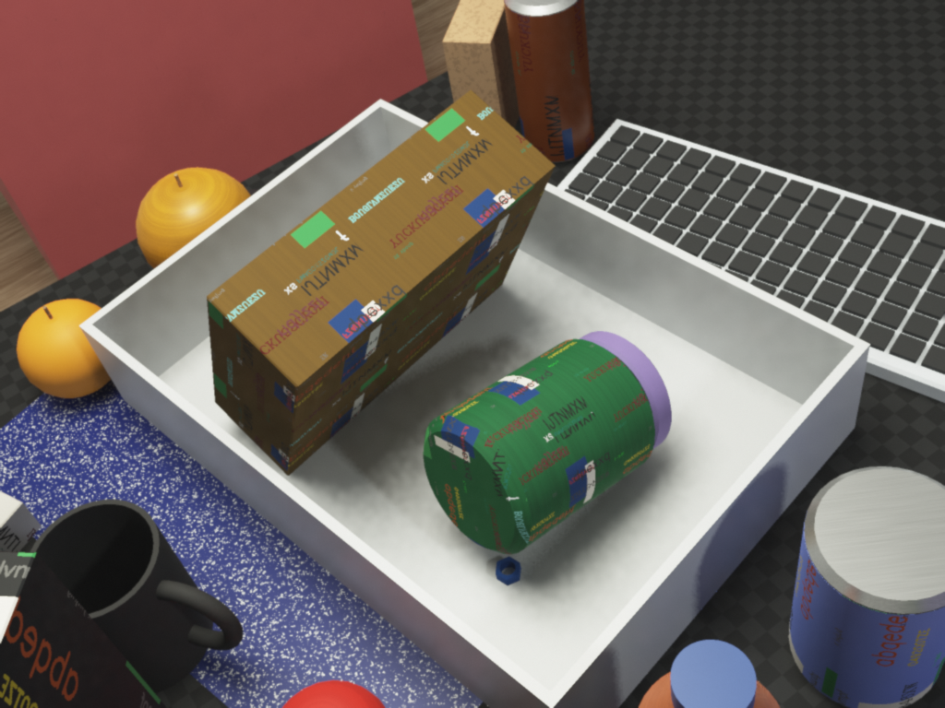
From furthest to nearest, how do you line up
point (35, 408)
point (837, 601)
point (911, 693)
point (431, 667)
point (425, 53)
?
point (425, 53) → point (35, 408) → point (431, 667) → point (911, 693) → point (837, 601)

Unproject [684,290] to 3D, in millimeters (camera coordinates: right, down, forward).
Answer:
(126, -38, 690)

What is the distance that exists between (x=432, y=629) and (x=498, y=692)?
4.4cm

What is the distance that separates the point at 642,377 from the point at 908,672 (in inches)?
7.70

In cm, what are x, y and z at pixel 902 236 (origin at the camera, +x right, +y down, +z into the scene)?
(27.4, -7.5, 73.6)

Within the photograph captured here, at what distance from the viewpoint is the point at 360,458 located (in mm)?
700

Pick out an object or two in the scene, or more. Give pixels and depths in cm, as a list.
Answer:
- box [372,280]: 59.5 cm
- mug [152,611]: 57.9 cm

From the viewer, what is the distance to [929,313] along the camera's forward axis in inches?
27.30

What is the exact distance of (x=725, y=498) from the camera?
56.4cm

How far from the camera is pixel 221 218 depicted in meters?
0.768

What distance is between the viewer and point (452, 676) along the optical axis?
1.985 feet

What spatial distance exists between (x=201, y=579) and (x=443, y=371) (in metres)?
0.194

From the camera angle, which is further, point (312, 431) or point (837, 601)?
point (312, 431)

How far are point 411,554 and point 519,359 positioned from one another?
0.151 meters

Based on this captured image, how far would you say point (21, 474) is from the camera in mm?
734

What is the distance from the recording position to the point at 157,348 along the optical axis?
754mm

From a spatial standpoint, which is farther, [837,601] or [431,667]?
[431,667]

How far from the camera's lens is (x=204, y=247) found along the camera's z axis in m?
0.743
